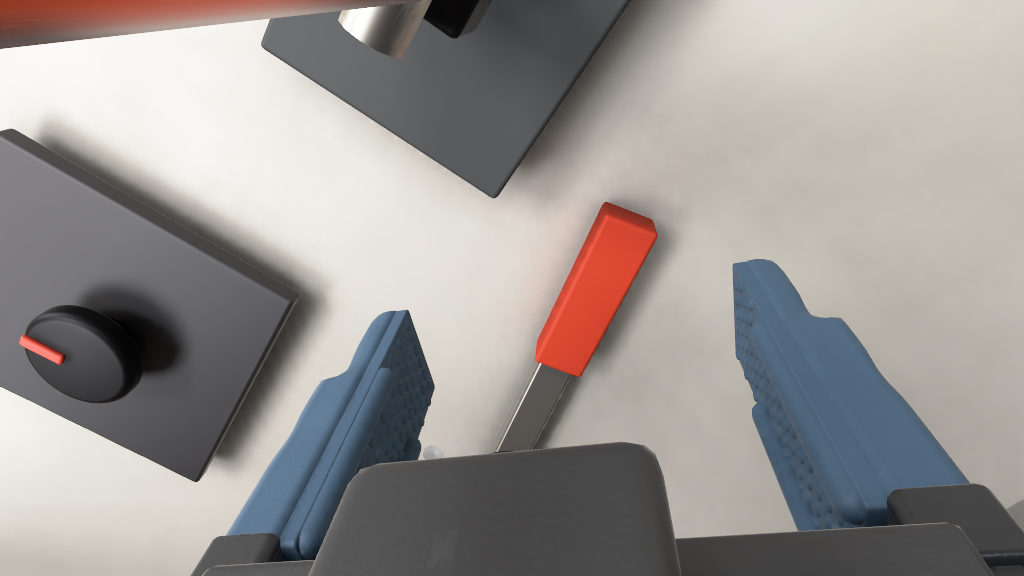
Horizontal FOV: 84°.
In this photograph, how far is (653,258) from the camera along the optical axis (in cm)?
25.7

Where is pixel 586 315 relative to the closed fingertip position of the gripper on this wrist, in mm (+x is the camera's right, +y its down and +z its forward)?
(17, 1, 96)

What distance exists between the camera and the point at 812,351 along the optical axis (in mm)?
106

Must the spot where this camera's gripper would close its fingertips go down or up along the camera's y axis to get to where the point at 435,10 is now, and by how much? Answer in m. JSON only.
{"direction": "up", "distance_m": 0.080}

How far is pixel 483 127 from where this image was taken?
207mm

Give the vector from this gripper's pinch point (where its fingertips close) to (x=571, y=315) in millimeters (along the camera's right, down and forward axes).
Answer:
(10, 1, 97)

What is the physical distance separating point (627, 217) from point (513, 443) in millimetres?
135

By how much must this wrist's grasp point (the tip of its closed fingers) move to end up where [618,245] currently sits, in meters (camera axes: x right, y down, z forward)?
(0.028, -0.029, 0.079)

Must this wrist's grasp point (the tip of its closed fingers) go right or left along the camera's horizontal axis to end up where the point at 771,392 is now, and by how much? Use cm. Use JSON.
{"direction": "right", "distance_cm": 3.8}

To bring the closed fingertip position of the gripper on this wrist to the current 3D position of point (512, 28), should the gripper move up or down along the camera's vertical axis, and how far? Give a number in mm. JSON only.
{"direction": "up", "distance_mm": 98}

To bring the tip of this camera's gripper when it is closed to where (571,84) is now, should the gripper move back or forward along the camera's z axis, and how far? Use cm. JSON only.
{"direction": "forward", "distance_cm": 4.0}

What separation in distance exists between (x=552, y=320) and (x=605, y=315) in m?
0.024

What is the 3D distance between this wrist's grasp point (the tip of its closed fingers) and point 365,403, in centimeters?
6.0

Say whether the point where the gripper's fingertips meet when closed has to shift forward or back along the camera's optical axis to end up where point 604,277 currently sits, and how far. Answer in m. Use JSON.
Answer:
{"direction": "forward", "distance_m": 0.087}

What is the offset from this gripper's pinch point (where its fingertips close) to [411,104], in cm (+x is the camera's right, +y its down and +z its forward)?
(-5.2, -7.8, 4.9)

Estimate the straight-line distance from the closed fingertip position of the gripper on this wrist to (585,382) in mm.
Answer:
142

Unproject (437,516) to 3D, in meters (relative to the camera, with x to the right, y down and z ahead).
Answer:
(-0.007, 0.020, 0.051)

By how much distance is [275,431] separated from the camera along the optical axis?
0.331m

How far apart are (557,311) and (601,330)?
0.85 inches
